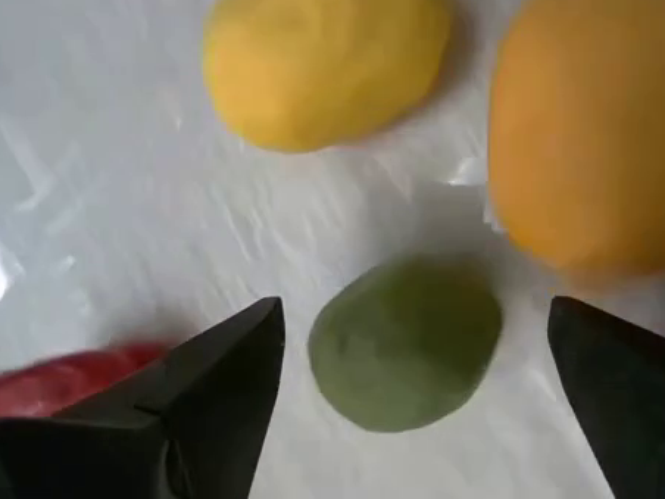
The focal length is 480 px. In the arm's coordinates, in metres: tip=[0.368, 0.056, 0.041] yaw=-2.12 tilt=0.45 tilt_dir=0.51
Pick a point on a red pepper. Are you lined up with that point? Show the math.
Red pepper: pixel (37, 384)
Where the gripper would land: (428, 311)
Error right in the picture ≈ -0.138 m
Error up in the picture ≈ -0.039 m
Picture right, in the arm's axes = (cos(yaw), sin(yaw)) = (cos(-2.12), sin(-2.12)) = (-0.522, -0.853)
Picture up, in the arm's axes = (-sin(yaw), cos(yaw)) = (0.853, -0.522)
Move = error right * picture right + error up * picture up = -0.138 * (-0.522, -0.853) + (-0.039) * (0.853, -0.522) = (0.039, 0.138) m
Goal = tip + move = (0.368, 0.056) + (0.039, 0.138) = (0.407, 0.194) m
Distance to move = sqrt(0.039^2 + 0.138^2) = 0.143 m
Lined up (within 0.02 m)? 0.143 >= 0.02, so no
